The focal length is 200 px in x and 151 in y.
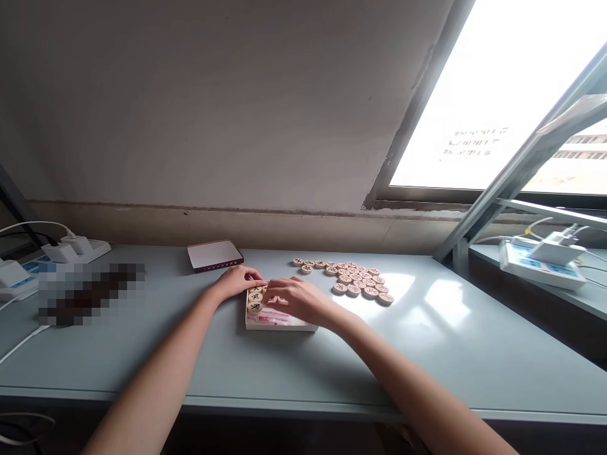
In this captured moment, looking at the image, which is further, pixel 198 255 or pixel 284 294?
pixel 198 255

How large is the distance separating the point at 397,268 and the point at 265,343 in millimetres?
549

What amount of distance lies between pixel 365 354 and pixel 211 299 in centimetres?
22.7

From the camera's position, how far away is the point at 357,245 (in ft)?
2.240

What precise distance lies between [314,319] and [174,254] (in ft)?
1.270

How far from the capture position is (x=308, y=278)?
0.472 m

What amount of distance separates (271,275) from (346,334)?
0.681 feet

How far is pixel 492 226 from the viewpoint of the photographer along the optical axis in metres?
0.734

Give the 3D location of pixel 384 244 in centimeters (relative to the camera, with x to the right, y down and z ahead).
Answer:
(23.4, 7.0, 69.1)

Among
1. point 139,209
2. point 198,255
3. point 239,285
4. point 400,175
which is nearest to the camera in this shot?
point 239,285

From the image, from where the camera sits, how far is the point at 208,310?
10.97 inches

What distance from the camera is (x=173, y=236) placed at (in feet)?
1.846

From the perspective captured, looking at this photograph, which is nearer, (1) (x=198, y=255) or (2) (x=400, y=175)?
(1) (x=198, y=255)

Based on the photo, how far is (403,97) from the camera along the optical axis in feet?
1.537

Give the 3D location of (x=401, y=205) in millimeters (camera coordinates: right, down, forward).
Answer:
(262, -84, 648)

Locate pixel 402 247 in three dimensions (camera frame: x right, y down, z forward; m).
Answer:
(0.286, 0.081, 0.702)

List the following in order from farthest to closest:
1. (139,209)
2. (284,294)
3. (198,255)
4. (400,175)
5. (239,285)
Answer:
1. (400,175)
2. (139,209)
3. (198,255)
4. (239,285)
5. (284,294)

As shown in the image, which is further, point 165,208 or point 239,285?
point 165,208

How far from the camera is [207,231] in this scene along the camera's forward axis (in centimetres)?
57.4

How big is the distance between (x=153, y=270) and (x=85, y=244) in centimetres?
19.0

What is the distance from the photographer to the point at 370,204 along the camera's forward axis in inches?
24.51

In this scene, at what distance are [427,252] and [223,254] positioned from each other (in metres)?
0.605

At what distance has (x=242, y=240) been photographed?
615mm
